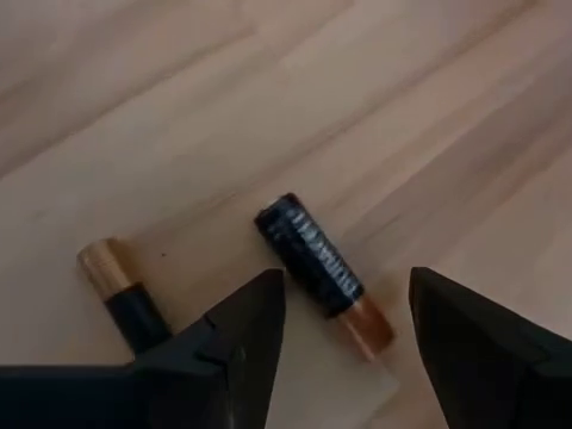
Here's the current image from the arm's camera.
- So how far away from us is the point at (231, 68) in this picture?
- Looks like 11.6 cm.
- Estimate how far from the lens the point at (434, 62) is.
- I'd estimate 12.6 cm.
- Say which is nearer to the lens: the point at (496, 31) or the point at (147, 237).
- The point at (147, 237) is closest.
